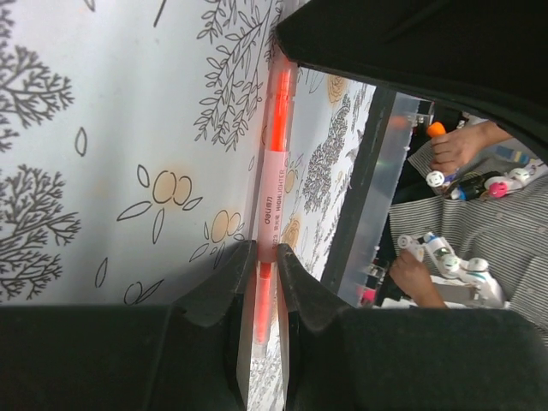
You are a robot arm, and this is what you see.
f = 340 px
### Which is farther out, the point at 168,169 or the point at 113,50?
the point at 168,169

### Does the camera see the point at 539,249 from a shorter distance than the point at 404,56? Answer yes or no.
no

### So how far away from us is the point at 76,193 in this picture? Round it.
about 0.07 m

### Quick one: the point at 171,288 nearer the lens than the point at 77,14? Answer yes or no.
no

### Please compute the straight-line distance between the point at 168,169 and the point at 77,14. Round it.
about 0.04 m

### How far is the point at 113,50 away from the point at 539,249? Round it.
about 0.85 m

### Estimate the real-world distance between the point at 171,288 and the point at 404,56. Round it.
about 0.10 m

